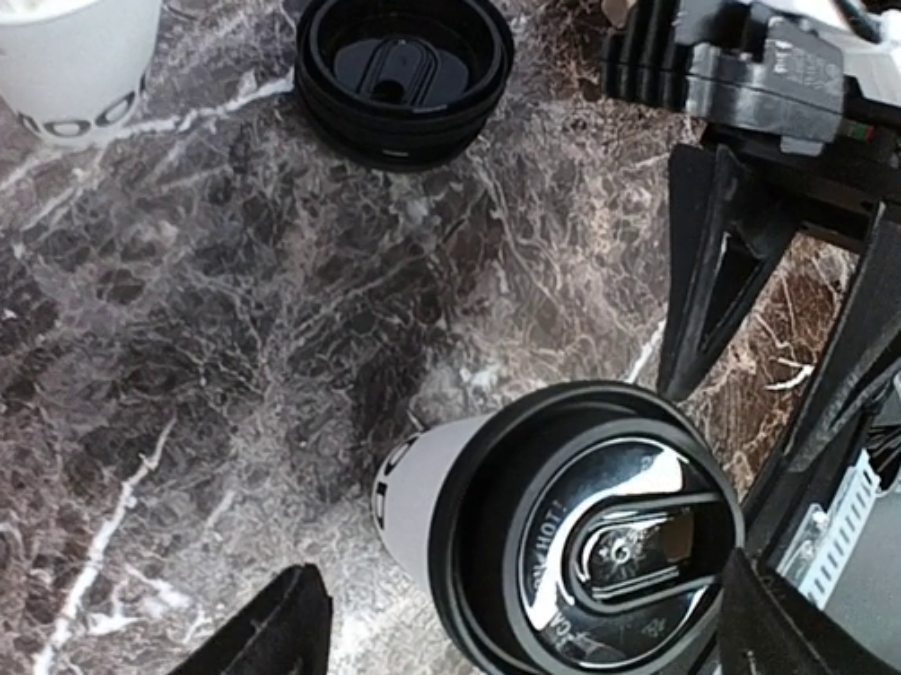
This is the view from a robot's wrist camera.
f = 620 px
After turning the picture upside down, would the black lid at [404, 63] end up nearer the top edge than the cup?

No.

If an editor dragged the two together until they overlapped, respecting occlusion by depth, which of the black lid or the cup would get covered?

The black lid.

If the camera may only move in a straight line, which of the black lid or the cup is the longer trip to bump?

The black lid.

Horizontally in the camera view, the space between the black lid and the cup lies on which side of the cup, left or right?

Left.

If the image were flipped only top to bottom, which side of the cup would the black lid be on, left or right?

Left.

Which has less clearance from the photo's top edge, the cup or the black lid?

The black lid.

